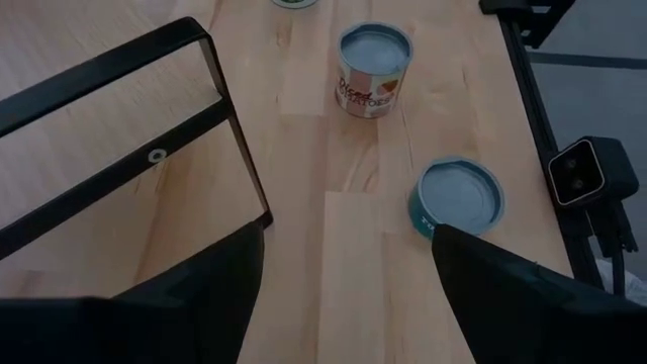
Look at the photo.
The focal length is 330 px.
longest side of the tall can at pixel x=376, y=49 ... 8.4 cm.
